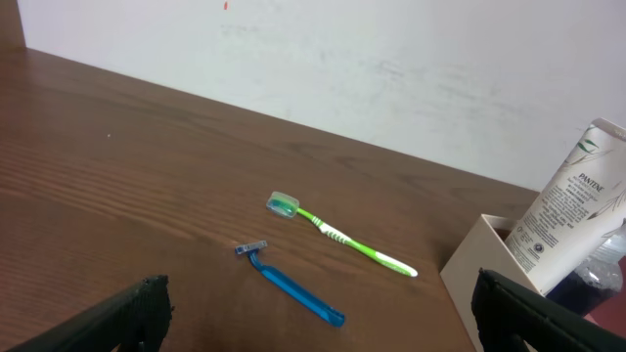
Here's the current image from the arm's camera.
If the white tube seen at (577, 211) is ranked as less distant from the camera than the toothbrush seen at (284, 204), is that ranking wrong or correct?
correct
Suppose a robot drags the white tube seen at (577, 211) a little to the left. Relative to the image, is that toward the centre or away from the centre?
toward the centre
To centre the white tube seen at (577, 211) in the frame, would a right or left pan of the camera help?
right
